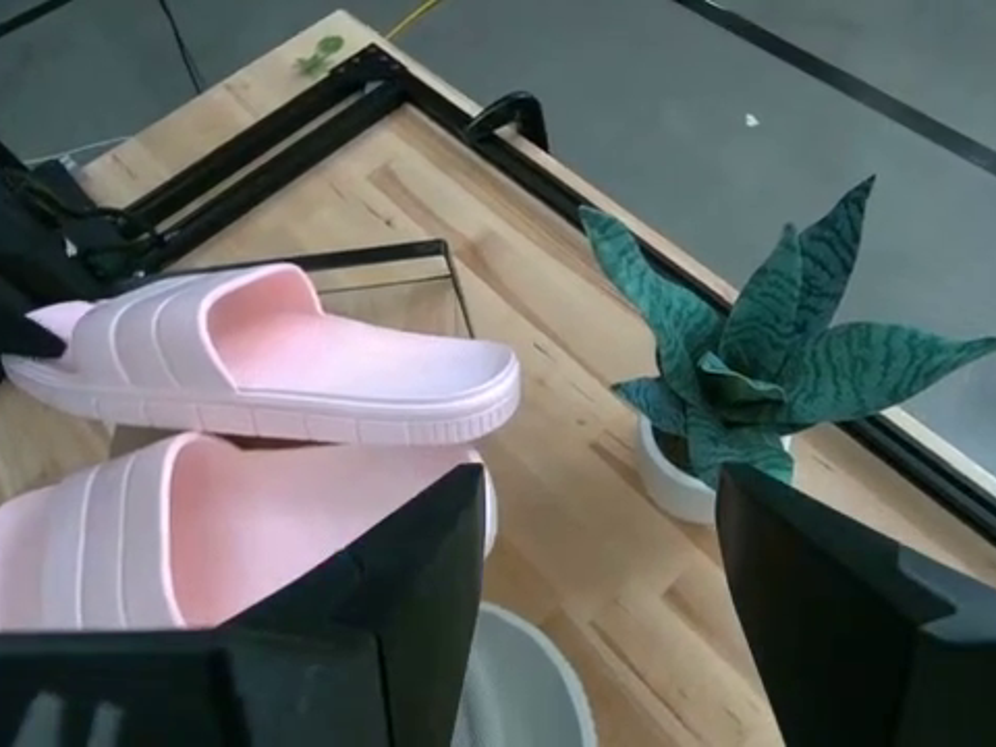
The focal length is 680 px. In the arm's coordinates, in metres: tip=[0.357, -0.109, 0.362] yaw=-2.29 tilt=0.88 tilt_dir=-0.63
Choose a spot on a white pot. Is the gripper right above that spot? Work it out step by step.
White pot: pixel (683, 496)
Going straight down, the gripper lands at: (629, 688)
Gap right in the picture ≈ 0.043 m
Gap up in the picture ≈ 0.109 m
Picture right, in the arm's axes = (cos(yaw), sin(yaw)) = (cos(-2.29), sin(-2.29)) = (-0.659, -0.752)
Picture up, in the arm's axes = (-sin(yaw), cos(yaw)) = (0.752, -0.659)
Move = gap right * picture right + gap up * picture up = 0.043 * (-0.659, -0.752) + 0.109 * (0.752, -0.659) = (0.054, -0.104) m
New position = tip + move = (0.357, -0.109) + (0.054, -0.104) = (0.411, -0.213) m
Distance to move = sqrt(0.054^2 + (-0.104)^2) = 0.117 m
Lined up (within 0.02 m)? 0.117 >= 0.02, so no
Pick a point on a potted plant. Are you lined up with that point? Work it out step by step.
Potted plant: pixel (729, 413)
Going straight down, the gripper lands at: (629, 688)
Gap right in the picture ≈ 0.064 m
Gap up in the picture ≈ 0.128 m
Picture right, in the arm's axes = (cos(yaw), sin(yaw)) = (cos(-2.29), sin(-2.29)) = (-0.659, -0.752)
Picture up, in the arm's axes = (-sin(yaw), cos(yaw)) = (0.752, -0.659)
Move = gap right * picture right + gap up * picture up = 0.064 * (-0.659, -0.752) + 0.128 * (0.752, -0.659) = (0.054, -0.132) m
New position = tip + move = (0.357, -0.109) + (0.054, -0.132) = (0.411, -0.241) m
Distance to move = sqrt(0.054^2 + (-0.132)^2) = 0.143 m
Lined up (within 0.02 m)? 0.143 >= 0.02, so no
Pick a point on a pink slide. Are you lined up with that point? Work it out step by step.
Pink slide: pixel (212, 353)
Going straight down, the gripper lands at: (629, 688)
Gap right in the picture ≈ -0.174 m
Gap up in the picture ≈ 0.116 m
Picture right, in the arm's axes = (cos(yaw), sin(yaw)) = (cos(-2.29), sin(-2.29)) = (-0.659, -0.752)
Picture up, in the arm's axes = (-sin(yaw), cos(yaw)) = (0.752, -0.659)
Move = gap right * picture right + gap up * picture up = -0.174 * (-0.659, -0.752) + 0.116 * (0.752, -0.659) = (0.202, 0.054) m
New position = tip + move = (0.357, -0.109) + (0.202, 0.054) = (0.559, -0.055) m
Distance to move = sqrt(0.202^2 + 0.054^2) = 0.209 m
Lined up (within 0.02 m)? 0.209 >= 0.02, so no
